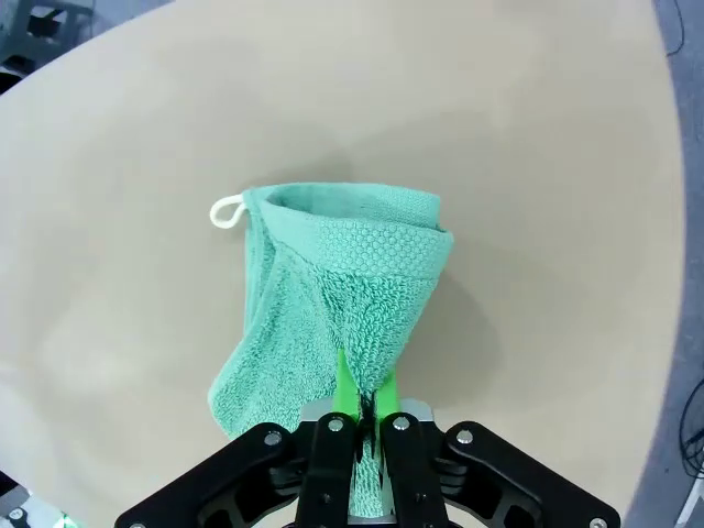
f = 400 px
the surface at (109, 90) ↔ the surface at (611, 219) distance (cm): 41.4
the surface at (72, 101) ↔ the surface at (70, 455) distance (cm): 41.1
the surface at (72, 98) ↔ the surface at (567, 341) distance (cm): 47.9
the surface at (72, 98) distance to camera (cm): 29.7
sensor-to-surface at (70, 455) distance (cm): 37.0
farther from camera (the surface at (611, 219) vs the surface at (109, 90)): surface at (109, 90)
